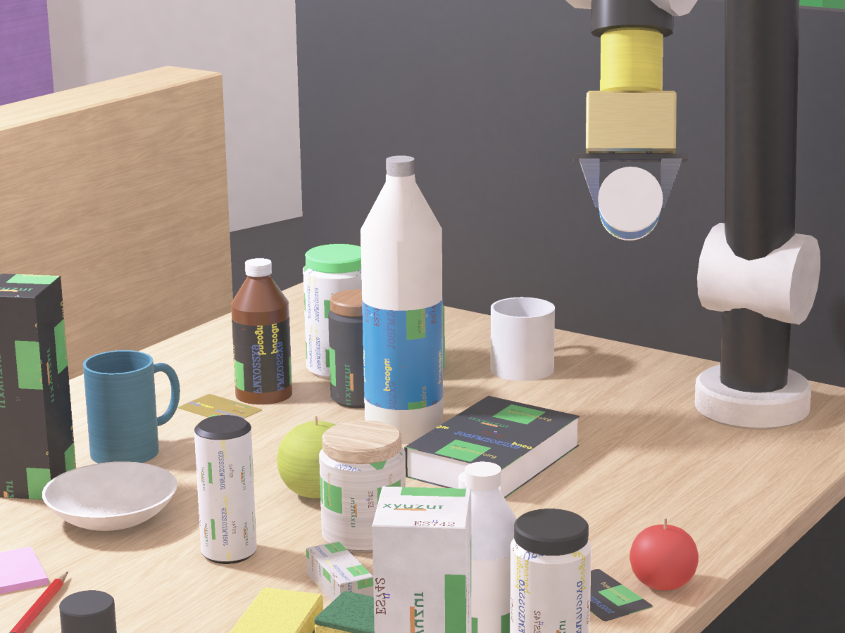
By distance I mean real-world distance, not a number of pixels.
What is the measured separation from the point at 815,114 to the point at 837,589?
590 millimetres

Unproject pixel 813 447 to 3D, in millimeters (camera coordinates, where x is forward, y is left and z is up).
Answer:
(1909, -426, -143)

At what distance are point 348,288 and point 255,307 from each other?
127mm

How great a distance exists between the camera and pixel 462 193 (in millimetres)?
2312

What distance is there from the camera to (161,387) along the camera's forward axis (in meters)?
2.100

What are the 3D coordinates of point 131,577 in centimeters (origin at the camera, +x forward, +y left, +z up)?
(163.6, 27.2, -24.4)

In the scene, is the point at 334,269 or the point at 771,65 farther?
the point at 334,269

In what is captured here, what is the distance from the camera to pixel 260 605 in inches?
59.89

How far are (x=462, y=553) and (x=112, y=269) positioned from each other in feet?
6.155

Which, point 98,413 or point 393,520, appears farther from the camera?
point 98,413

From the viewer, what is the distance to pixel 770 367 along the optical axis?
1.961 metres

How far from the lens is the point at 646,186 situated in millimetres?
1547

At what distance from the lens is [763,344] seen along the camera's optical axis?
6.401 feet

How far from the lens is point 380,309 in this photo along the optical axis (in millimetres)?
1887

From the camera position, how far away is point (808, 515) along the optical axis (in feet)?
5.808

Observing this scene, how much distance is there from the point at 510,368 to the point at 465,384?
2.26 inches

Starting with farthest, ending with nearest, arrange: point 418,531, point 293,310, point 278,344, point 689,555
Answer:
point 293,310 → point 278,344 → point 689,555 → point 418,531
